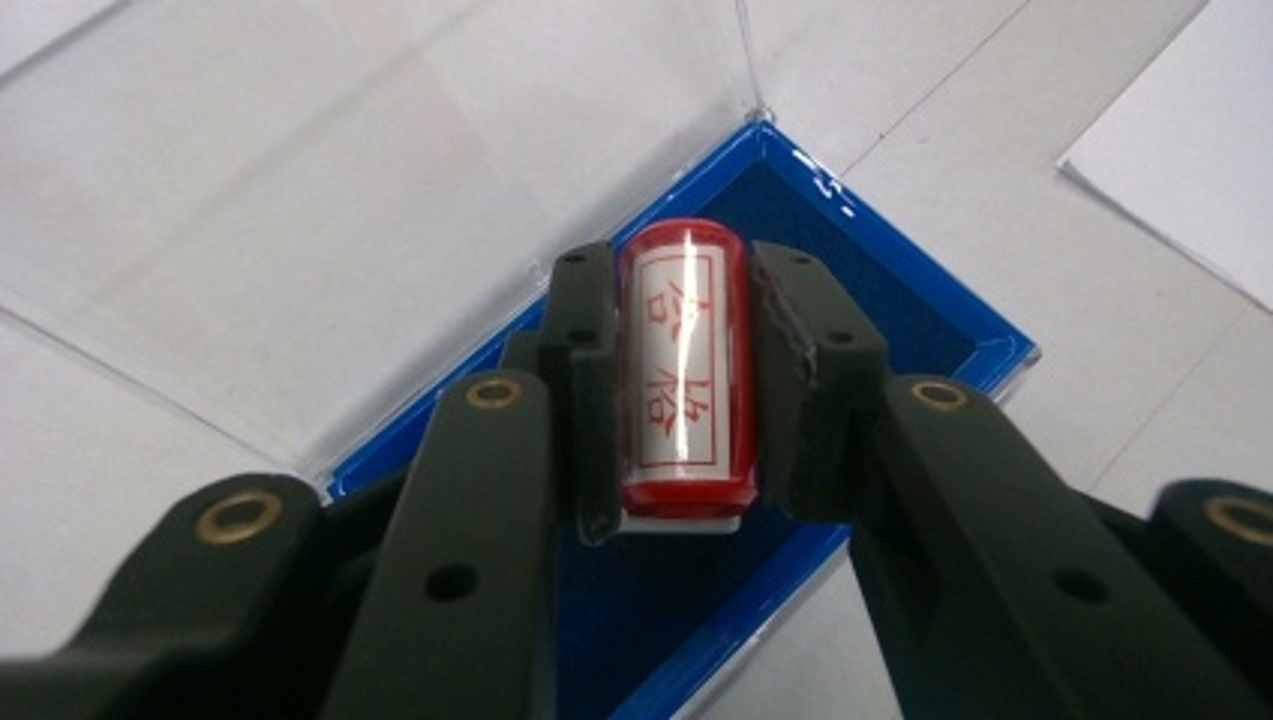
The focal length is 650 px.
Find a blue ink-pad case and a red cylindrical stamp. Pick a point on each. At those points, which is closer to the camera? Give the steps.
Blue ink-pad case: at (962, 322), depth ≈ 14.1 cm
Red cylindrical stamp: at (683, 376), depth ≈ 9.9 cm
Compare the depths: 9.9 < 14.1
Answer: red cylindrical stamp
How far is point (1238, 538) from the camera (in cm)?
6.0
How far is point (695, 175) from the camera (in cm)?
15.3
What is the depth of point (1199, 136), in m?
0.167
